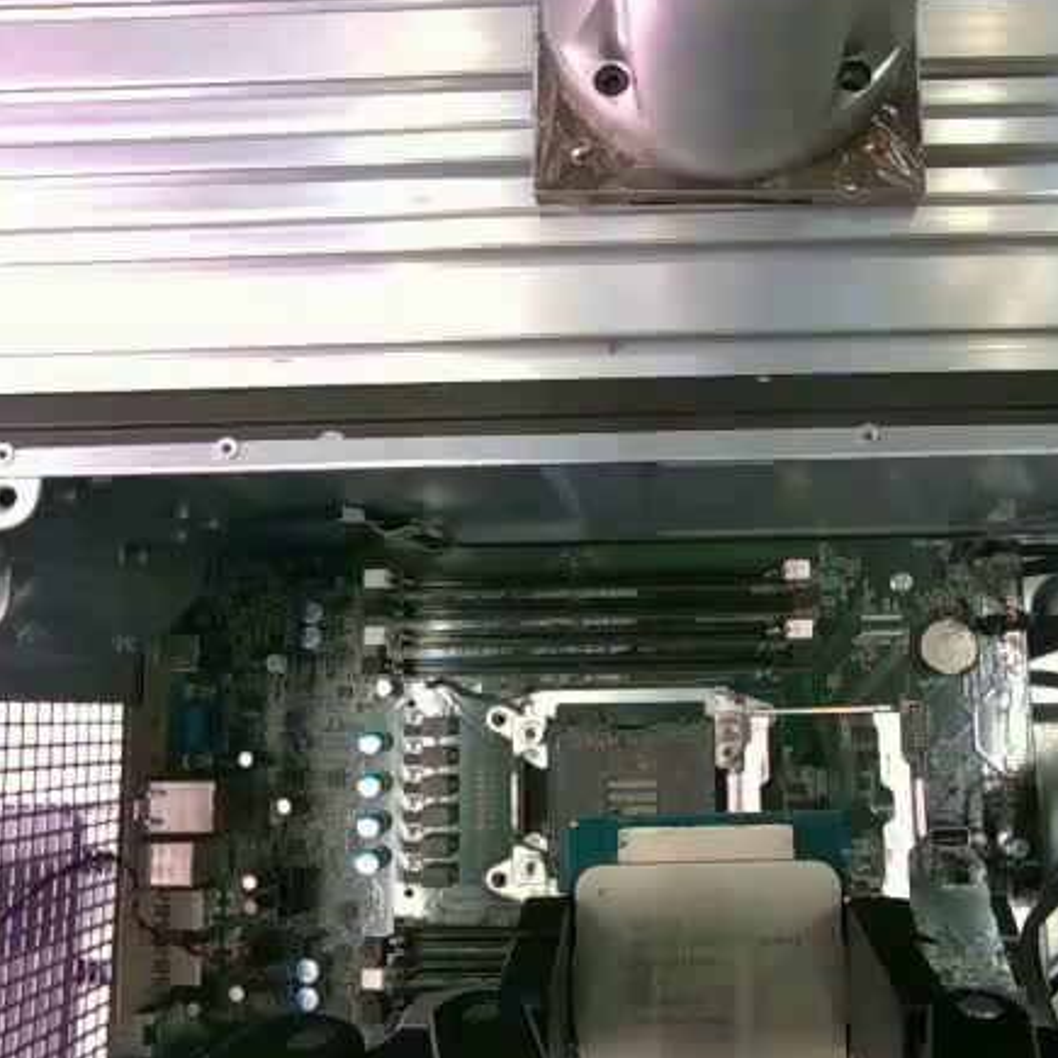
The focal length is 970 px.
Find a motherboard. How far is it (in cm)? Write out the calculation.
Pixel: (395, 721)
Edge pixels: (139, 801), (1030, 755)
Apparent size = √((1030 − 139)² + (801 − 755)²) = 892 px
Actual size ≈ 30.4 cm
Distance = focal length × actual size ÷ apparent size = 970 × 30.4 ÷ 892 = 33.1 cm
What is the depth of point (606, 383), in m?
0.208
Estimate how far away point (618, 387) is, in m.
0.208
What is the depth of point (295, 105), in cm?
40.4
